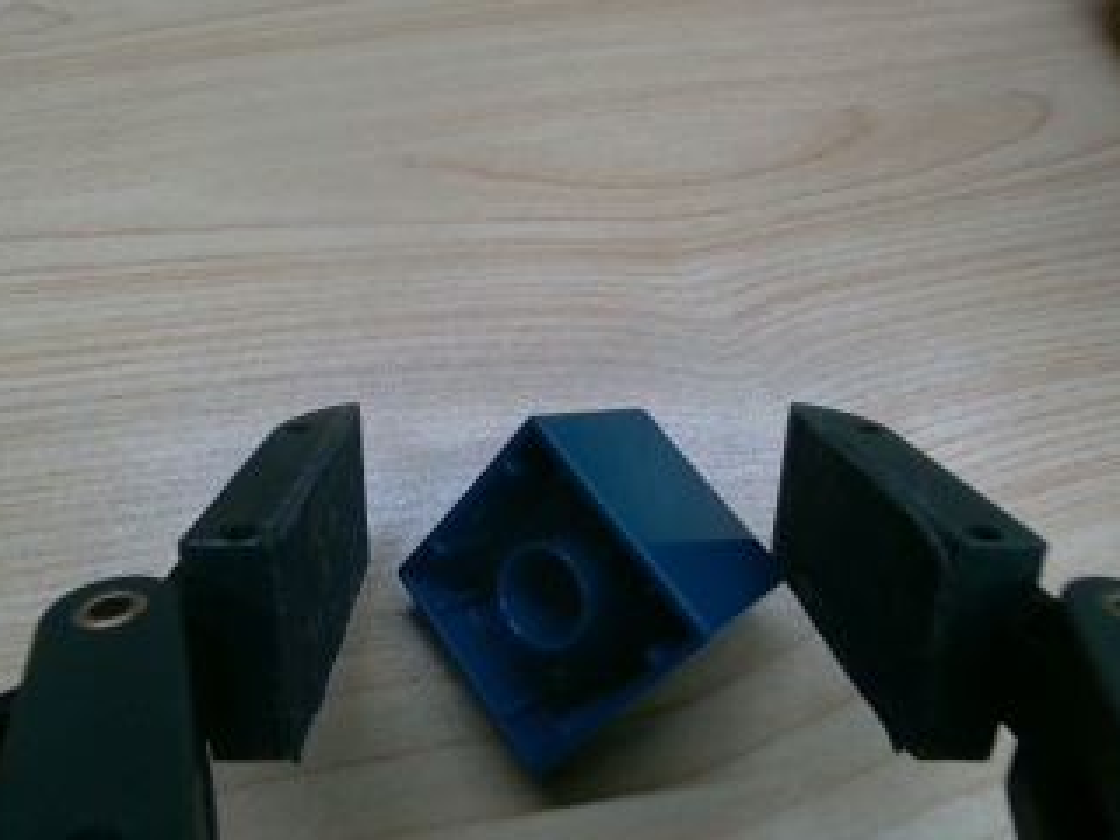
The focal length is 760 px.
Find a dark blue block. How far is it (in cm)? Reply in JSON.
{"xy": [589, 561], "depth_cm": 8.0}
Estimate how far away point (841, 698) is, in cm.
10.7
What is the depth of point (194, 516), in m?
0.12
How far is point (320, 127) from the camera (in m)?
0.15
